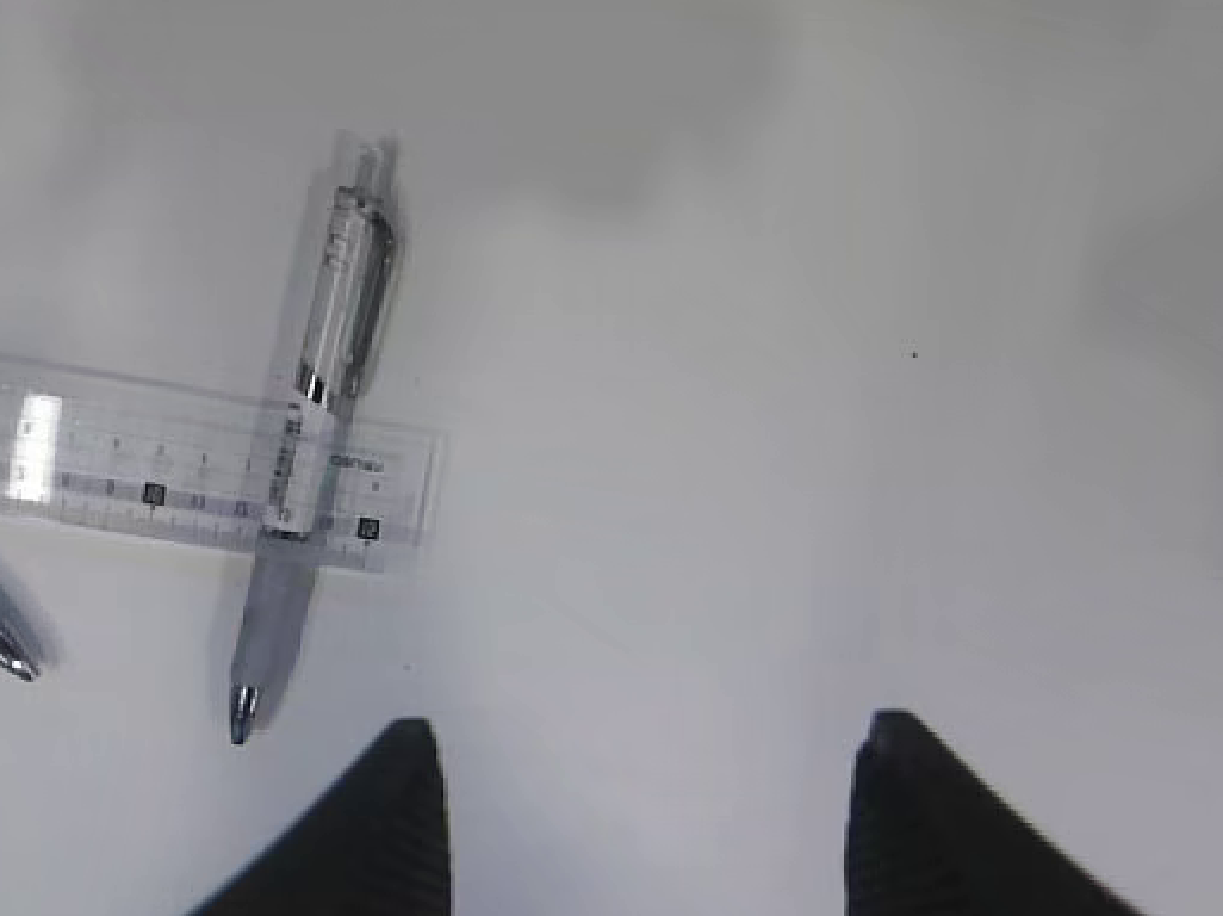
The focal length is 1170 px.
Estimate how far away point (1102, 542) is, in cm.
31.6
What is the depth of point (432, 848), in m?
0.108
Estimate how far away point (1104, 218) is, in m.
0.306
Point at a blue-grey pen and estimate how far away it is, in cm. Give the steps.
Location: (356, 268)
Edge pixels: (256, 721), (383, 147)
Size in the image = sqrt((383 - 256)^2 + (721 - 147)^2) = 588 px
Real size ≈ 14.7 cm
Distance = focal length * real size / size in the image = 1170 * 14.7 / 588 = 29.2 cm
